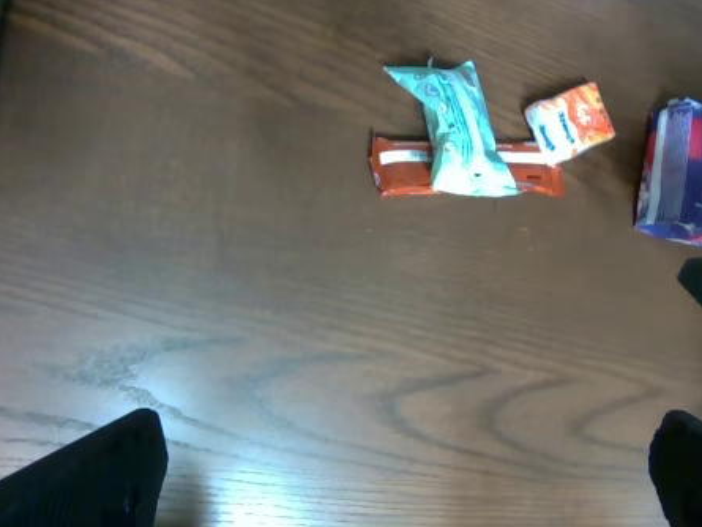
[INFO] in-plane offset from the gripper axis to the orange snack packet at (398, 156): 0.5 centimeters to the left; 3.3 centimeters down
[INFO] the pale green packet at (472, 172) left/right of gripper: right
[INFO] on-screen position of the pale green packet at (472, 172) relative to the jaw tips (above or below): above
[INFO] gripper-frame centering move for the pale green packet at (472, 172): 5.0 centimeters to the right; 3.7 centimeters down
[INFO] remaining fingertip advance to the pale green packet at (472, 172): 29.6 centimeters
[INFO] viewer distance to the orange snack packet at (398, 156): 40.1 centimeters
